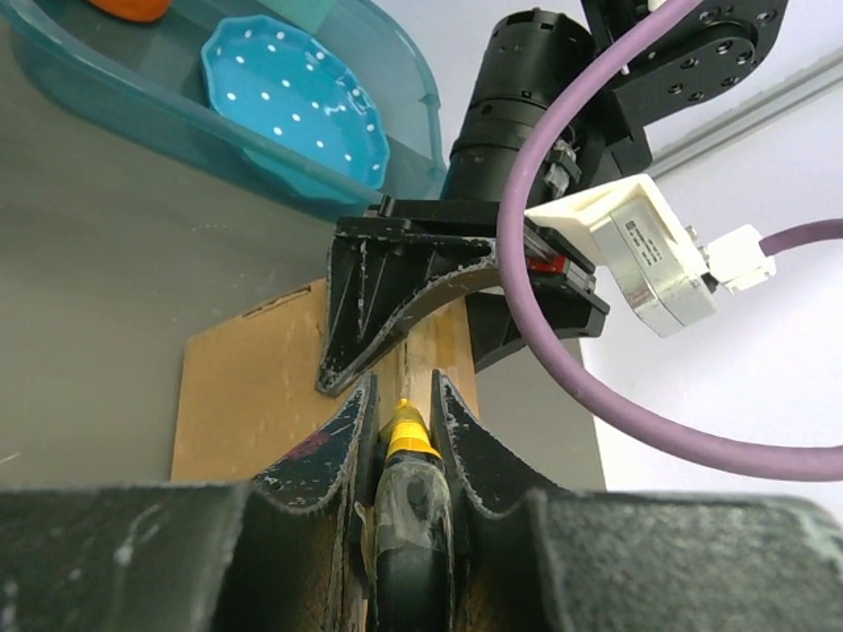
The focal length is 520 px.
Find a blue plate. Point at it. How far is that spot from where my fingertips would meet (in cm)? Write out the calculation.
Where the fingertips would meet: pixel (408, 390), depth ≈ 14.9 cm
Blue plate: pixel (273, 79), depth ≈ 49.4 cm
Ahead = object depth − fingertip depth = 49.4 − 14.9 = 34.5 cm
Right of the fingertips ≈ -13.9 cm
Down from the fingertips ≈ -25.2 cm
Straight-line distance = √(ahead² + right² + down²) = √(34.5² + (-13.9)² + (-25.2)²) = 44.9 cm
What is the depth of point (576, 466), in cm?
64.4
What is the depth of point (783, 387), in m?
0.58
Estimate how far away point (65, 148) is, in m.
0.35
